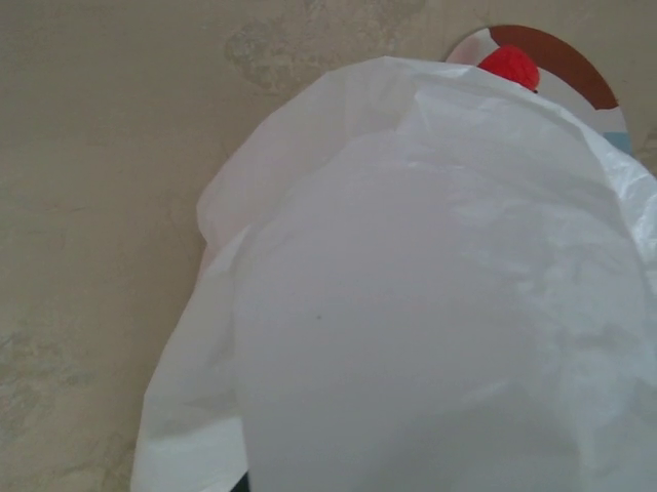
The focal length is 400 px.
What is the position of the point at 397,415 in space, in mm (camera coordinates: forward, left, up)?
(120, -22, -52)

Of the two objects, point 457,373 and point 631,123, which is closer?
point 457,373

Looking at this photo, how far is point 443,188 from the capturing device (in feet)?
0.52

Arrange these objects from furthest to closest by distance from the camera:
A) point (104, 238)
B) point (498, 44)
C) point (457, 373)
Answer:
point (498, 44)
point (104, 238)
point (457, 373)

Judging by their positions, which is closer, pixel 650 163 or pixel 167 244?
pixel 167 244

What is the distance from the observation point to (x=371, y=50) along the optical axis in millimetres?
421

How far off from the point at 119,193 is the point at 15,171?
0.08 meters

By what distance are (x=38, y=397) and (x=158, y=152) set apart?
0.697 ft

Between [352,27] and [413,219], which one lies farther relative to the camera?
[352,27]

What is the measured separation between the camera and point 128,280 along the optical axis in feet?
1.06

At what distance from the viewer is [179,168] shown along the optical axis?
350 millimetres

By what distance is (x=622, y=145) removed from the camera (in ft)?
1.56

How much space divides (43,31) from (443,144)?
37.1cm

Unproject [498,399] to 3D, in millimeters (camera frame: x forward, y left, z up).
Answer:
(122, -53, -48)

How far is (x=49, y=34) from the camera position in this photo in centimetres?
34.5

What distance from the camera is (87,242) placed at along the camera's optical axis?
1.054 ft

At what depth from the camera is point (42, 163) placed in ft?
1.06

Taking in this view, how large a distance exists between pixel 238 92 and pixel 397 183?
0.27 meters

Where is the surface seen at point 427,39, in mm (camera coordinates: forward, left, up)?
(440, -114, 226)

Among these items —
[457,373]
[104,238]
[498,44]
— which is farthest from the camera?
[498,44]

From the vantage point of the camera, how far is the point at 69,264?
315mm

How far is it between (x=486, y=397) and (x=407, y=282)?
4.4cm

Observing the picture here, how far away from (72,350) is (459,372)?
0.30 metres
